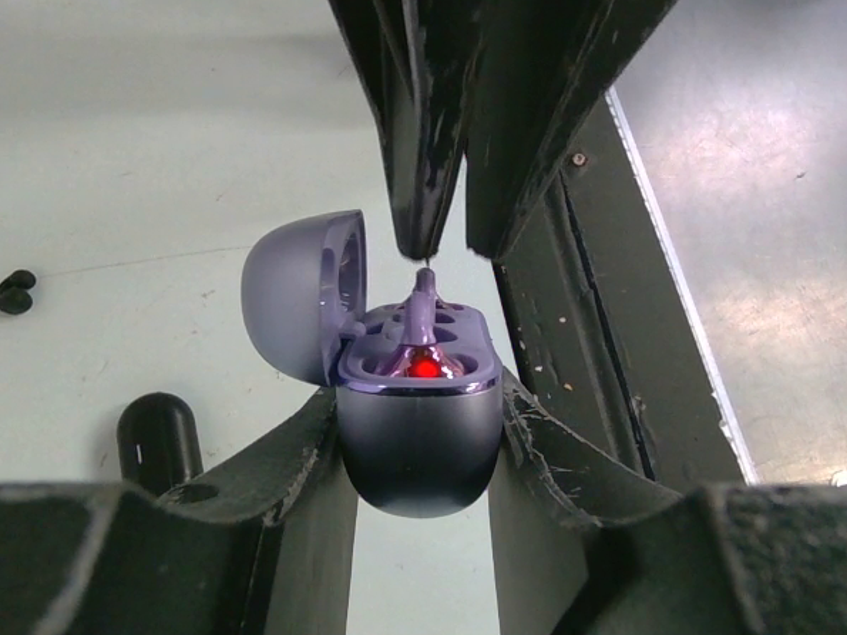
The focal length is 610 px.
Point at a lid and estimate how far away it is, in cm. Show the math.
Pixel: (306, 261)
Edge pixels: (303, 219), (303, 379)
Size in pixels = 379 - 219 = 160 px
Real size ≈ 2.6 cm
Distance = focal length × real size / size in pixels = 610 × 2.6 / 160 = 9.9 cm
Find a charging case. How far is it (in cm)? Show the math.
Pixel: (419, 424)
Edge pixels: (292, 223), (482, 490)
Size in pixels = √((482 - 292)² + (490 - 223)²) = 328 px
Real size ≈ 5.3 cm
Distance = focal length × real size / size in pixels = 610 × 5.3 / 328 = 9.9 cm
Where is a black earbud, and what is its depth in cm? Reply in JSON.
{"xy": [13, 299], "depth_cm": 35.2}
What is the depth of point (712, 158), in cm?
47.5
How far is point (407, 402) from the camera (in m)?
0.090
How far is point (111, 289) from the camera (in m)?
0.371
